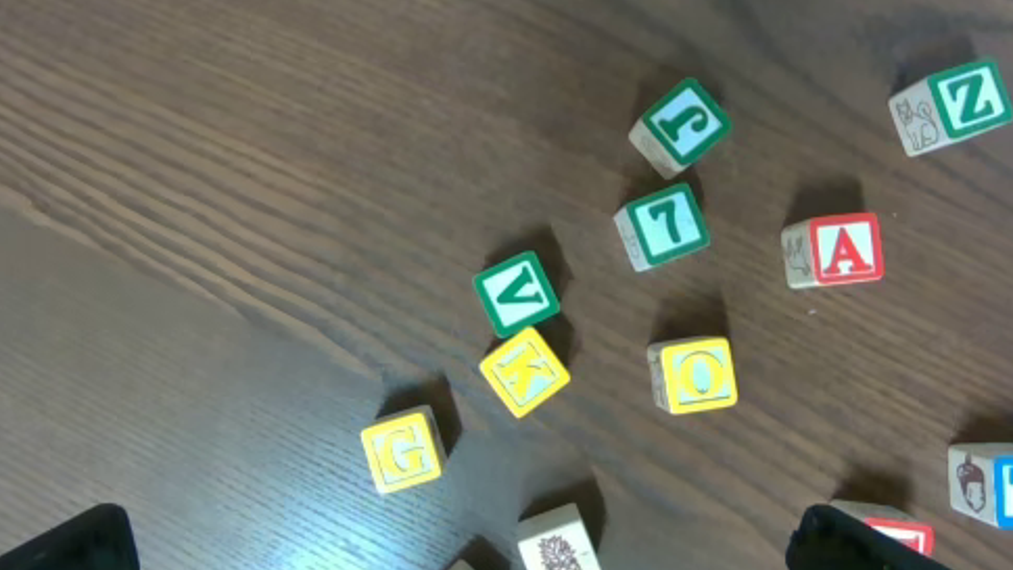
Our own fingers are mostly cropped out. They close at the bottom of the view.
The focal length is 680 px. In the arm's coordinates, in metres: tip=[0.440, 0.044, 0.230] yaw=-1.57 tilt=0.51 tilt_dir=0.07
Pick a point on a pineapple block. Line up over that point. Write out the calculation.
Pineapple block: at (556, 545)
Where the gripper would land: (473, 399)
Gap right in the picture ≈ 0.037 m
Gap up in the picture ≈ -0.061 m
Picture right, in the arm's axes = (cos(yaw), sin(yaw)) = (cos(-1.57), sin(-1.57)) = (0.001, -1.000)
Picture up, in the arm's axes = (-sin(yaw), cos(yaw)) = (1.000, 0.001)
Move = gap right * picture right + gap up * picture up = 0.037 * (0.001, -1.000) + (-0.061) * (1.000, 0.001) = (-0.061, -0.037) m
Goal = tip + move = (0.440, 0.044) + (-0.061, -0.037) = (0.379, 0.007) m
Length of the move = sqrt((-0.061)^2 + (-0.037)^2) = 0.071 m
Already lined up (within 0.02 m)? 0.071 >= 0.02, so no
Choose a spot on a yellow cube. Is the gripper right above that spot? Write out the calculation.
Yellow cube: at (527, 376)
Where the gripper would land: (473, 399)
Gap right in the picture ≈ 0.024 m
Gap up in the picture ≈ 0.013 m
Picture right, in the arm's axes = (cos(yaw), sin(yaw)) = (cos(-1.57), sin(-1.57)) = (0.001, -1.000)
Picture up, in the arm's axes = (-sin(yaw), cos(yaw)) = (1.000, 0.001)
Move = gap right * picture right + gap up * picture up = 0.024 * (0.001, -1.000) + 0.013 * (1.000, 0.001) = (0.013, -0.024) m
Goal = tip + move = (0.440, 0.044) + (0.013, -0.024) = (0.453, 0.020) m
Length of the move = sqrt(0.013^2 + (-0.024)^2) = 0.027 m
Lined up (within 0.02 m)? 0.027 >= 0.02, so no
